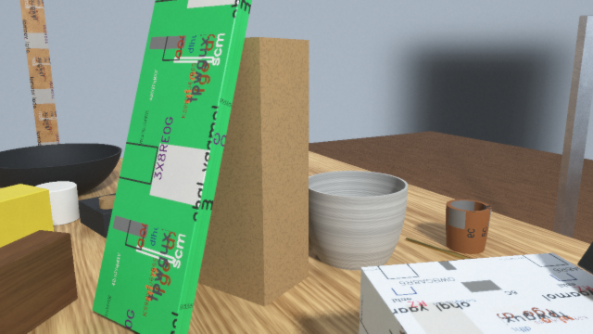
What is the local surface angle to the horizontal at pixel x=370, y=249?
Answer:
about 75°
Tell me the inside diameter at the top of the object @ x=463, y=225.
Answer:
about 31 mm
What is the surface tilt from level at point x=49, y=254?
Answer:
about 90°
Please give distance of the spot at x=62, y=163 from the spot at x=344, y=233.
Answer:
about 487 mm
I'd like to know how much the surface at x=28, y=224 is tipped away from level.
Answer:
about 90°
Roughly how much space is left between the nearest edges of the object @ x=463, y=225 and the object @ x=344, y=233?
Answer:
about 45 mm
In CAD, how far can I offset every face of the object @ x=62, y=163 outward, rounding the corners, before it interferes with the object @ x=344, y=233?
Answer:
about 293 mm
